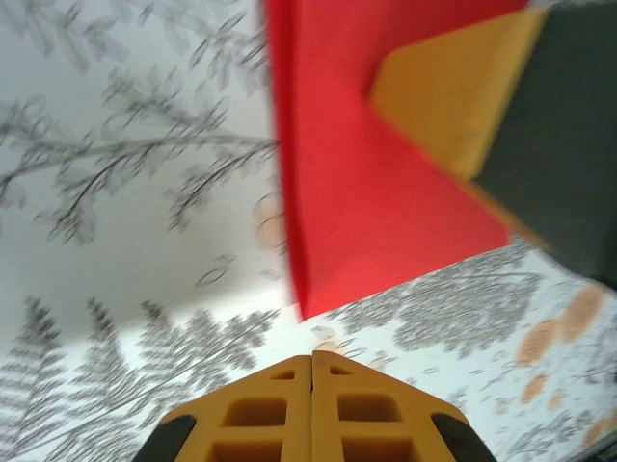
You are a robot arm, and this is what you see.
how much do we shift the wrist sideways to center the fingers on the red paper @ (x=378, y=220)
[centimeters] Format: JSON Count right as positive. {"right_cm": 2.2}
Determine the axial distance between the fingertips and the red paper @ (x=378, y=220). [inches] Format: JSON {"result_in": 1.8}
